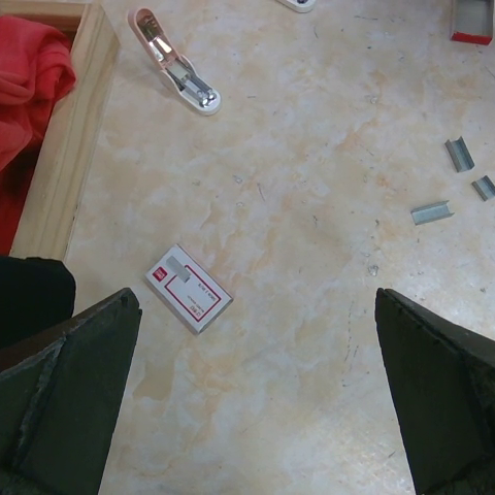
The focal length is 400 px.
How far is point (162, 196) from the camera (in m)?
0.372
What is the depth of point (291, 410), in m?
0.312
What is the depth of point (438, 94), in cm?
38.7
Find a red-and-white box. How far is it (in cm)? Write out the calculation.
Pixel: (191, 293)
Endpoints: (158, 260), (214, 317)
Span in the image = sqrt((214 - 158)**2 + (317 - 260)**2) = 80 px
Real span ~ 6.8 cm
Depth = focal length * real span / span in the image = 400 * 6.8 / 80 = 34.0 cm
